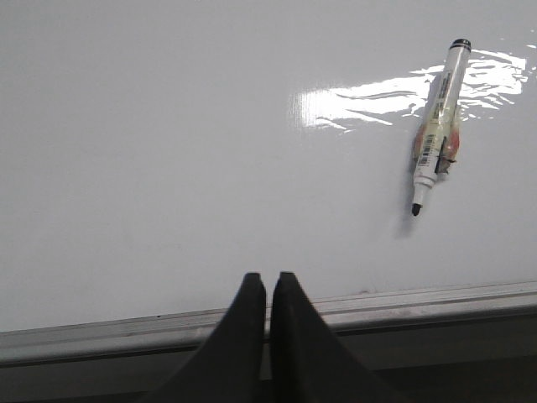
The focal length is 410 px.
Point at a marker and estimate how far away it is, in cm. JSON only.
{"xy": [437, 138], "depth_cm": 28.3}
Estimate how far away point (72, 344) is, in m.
0.278
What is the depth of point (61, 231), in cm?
31.0
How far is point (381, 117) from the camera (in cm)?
31.7
